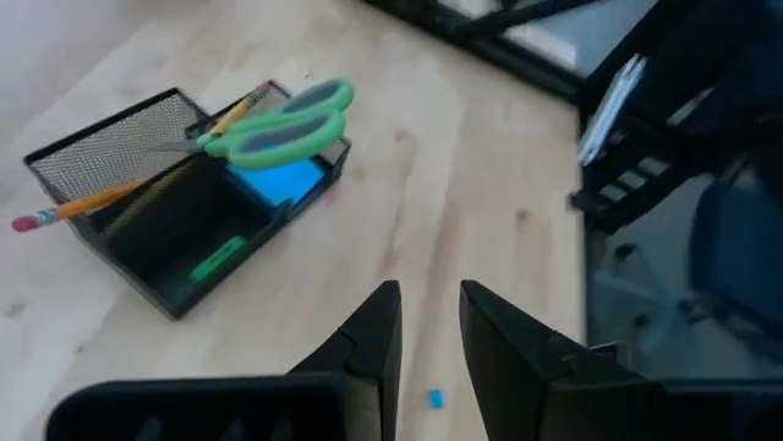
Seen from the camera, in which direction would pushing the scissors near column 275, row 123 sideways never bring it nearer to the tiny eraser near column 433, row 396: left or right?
left
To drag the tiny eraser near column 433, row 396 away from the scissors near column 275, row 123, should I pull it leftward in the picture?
no
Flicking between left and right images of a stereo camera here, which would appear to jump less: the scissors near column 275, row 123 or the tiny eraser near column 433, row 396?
the tiny eraser
